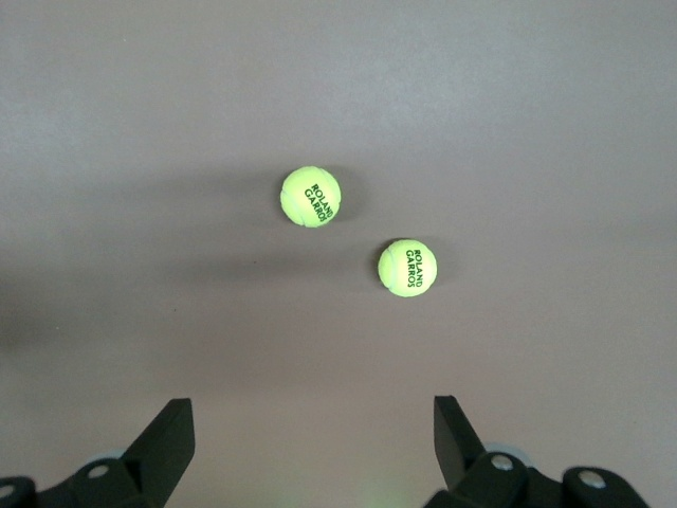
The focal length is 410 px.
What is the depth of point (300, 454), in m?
0.622
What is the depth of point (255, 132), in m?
0.479
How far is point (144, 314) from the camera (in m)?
0.550
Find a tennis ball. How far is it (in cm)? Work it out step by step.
Location: (311, 193)
Edges: (310, 166), (310, 227)
Apparent size = 227 - 166 = 61 px
Real size ≈ 6.7 cm
Depth = focal length × real size / apparent size = 410 × 6.7 / 61 = 45.0 cm
